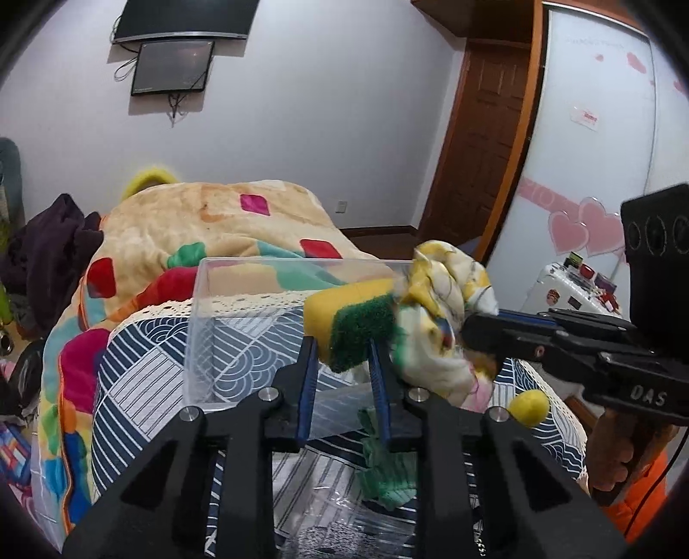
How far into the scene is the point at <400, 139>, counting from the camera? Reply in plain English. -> The distance from the camera to the point at <400, 139> is 1.825 m.
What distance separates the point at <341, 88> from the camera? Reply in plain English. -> The point at <341, 88> is at a depth of 1.341 m.
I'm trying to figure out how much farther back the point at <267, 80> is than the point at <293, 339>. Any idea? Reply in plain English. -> Compared with the point at <293, 339>, the point at <267, 80> is farther from the lens by 0.830 m.
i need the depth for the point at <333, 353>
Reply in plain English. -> The camera is separated from the point at <333, 353> by 0.110 m.
